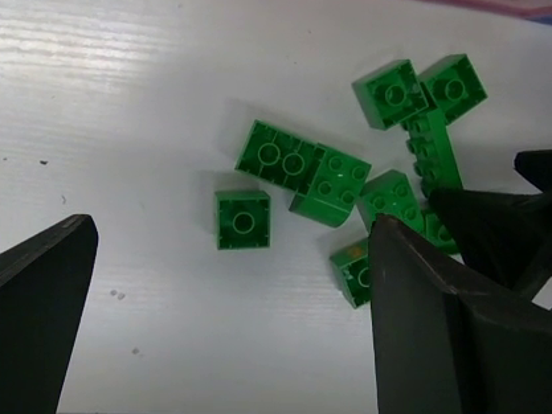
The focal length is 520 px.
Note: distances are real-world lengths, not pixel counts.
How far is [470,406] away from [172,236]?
262mm

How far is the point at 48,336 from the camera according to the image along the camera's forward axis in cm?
11.3

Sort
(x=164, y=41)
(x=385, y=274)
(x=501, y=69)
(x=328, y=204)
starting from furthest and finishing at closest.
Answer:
1. (x=501, y=69)
2. (x=328, y=204)
3. (x=164, y=41)
4. (x=385, y=274)

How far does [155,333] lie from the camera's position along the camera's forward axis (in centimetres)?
33.3

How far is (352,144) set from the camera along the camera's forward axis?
1.093 ft

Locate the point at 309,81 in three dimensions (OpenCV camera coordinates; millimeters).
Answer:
(20, -77, 317)

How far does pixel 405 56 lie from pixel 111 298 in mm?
238

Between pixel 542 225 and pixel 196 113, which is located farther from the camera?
pixel 196 113

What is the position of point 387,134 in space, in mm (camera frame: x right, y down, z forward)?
(71, -47, 337)

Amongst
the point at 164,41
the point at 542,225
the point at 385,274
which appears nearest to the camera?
the point at 385,274

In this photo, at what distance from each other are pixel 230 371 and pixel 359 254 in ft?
0.379

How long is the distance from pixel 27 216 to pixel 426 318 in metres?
0.268

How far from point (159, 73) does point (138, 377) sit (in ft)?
0.637

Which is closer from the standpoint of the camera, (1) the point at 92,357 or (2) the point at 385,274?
(2) the point at 385,274

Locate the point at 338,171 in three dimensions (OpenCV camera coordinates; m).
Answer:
(0.037, -0.022, 0.315)

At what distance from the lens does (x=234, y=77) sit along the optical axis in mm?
306

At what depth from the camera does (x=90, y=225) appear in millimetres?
142

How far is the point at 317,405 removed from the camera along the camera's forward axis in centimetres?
37.3

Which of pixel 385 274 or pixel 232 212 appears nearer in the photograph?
pixel 385 274

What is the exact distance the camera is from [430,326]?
90 millimetres

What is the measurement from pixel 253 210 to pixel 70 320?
7.41 inches

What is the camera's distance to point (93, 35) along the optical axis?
0.281 m

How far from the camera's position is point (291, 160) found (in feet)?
1.022
